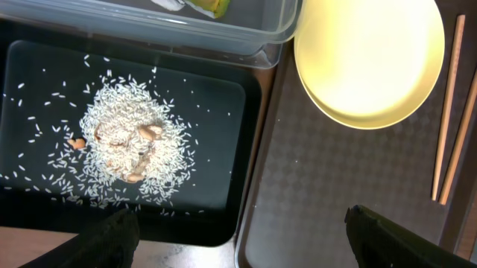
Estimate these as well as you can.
Q1. How far left/right must the TCP travel to sit in line with the black tray at (37, 48)? In centimeters, please.
A1. 20.7 centimetres left

Q2. Approach-axis distance from fingertips to the black tray at (37, 48), please. In centimeters, please.
A2. 18.8 centimetres

Q3. In this camera frame, is the black tray at (37, 48) above or below where the gripper is pointing, i.e. should it move up or down?
A3. up

